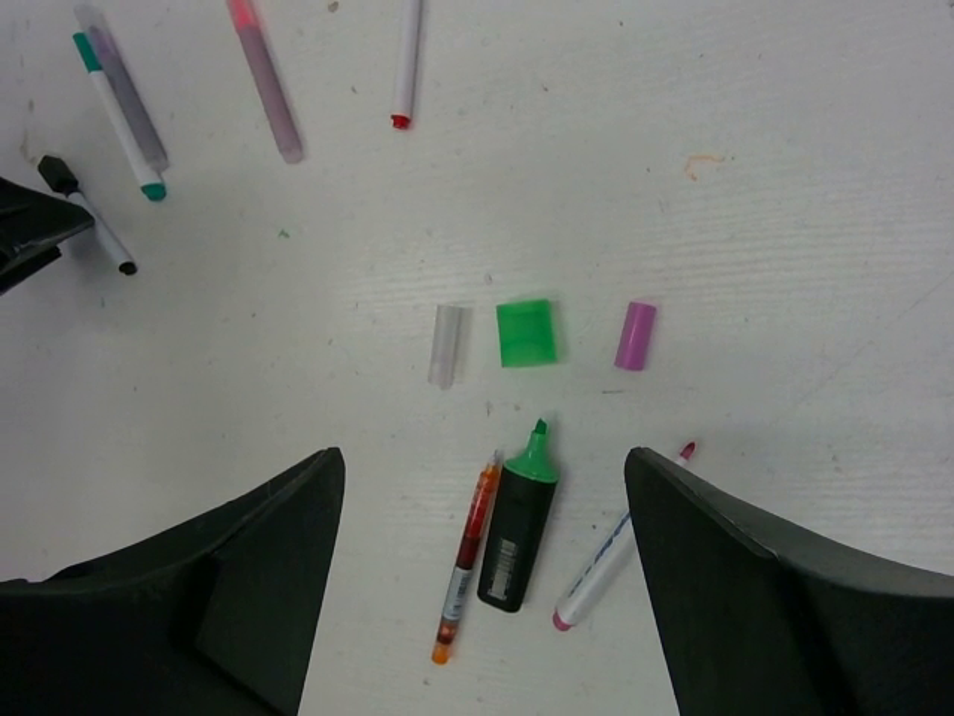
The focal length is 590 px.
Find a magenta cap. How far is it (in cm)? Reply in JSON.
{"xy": [641, 316], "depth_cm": 26.2}
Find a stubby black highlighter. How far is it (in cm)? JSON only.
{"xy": [528, 478], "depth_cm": 27.8}
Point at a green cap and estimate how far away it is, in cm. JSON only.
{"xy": [525, 324], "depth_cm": 27.9}
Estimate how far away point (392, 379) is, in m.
0.319
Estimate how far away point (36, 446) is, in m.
0.433
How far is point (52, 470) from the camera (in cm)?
42.9
